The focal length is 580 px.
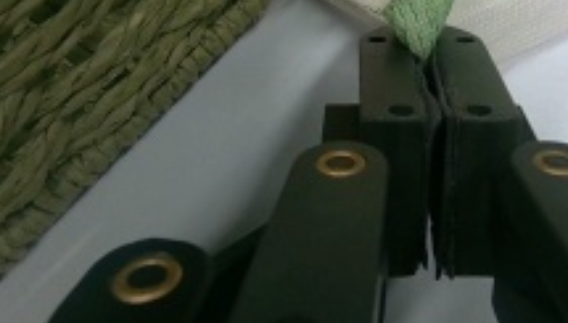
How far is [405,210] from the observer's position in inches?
3.22

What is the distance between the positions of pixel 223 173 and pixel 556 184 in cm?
6.3

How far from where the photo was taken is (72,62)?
8.7cm

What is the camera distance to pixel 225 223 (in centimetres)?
10.8

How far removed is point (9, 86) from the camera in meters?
0.082

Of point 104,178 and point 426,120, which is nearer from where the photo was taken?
point 426,120

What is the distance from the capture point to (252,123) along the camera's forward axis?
0.369ft

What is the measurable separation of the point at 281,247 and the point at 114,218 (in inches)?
2.24

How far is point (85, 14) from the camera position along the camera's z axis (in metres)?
0.083

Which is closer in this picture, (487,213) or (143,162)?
(487,213)

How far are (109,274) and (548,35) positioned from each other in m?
0.088

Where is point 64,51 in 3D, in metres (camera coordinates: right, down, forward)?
(-0.030, -0.016, 0.085)

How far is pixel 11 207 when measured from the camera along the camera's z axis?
0.099 m

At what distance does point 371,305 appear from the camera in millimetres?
55

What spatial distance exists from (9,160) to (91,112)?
0.044ft

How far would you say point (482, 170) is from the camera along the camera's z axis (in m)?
0.078

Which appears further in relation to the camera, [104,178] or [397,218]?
[104,178]

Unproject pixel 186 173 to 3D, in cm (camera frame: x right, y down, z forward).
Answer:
(-1.7, 0.2, 11.2)

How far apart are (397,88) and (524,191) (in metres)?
0.028

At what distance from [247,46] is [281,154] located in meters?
0.024

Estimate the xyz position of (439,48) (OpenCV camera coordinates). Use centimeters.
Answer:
(2.7, -1.9, 9.5)
